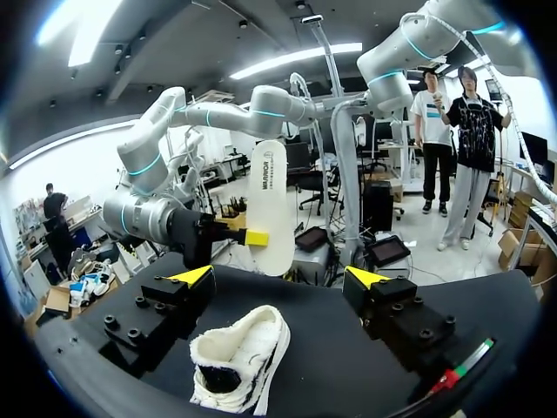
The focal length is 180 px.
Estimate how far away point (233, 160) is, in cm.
630.8
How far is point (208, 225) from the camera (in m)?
0.30
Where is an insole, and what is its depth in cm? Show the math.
Position in the image: (268, 210)
Opposite edges: (261, 142), (275, 275)
Size in the image = √((275 − 261)² + (275 − 142)²) = 134 px
Physical size ≈ 24.6 cm
Distance from the camera = focal length × physical size / size in the image = 180 × 24.6 / 134 = 33.0 cm
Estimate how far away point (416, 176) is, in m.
3.14
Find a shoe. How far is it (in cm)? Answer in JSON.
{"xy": [239, 357], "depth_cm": 21.3}
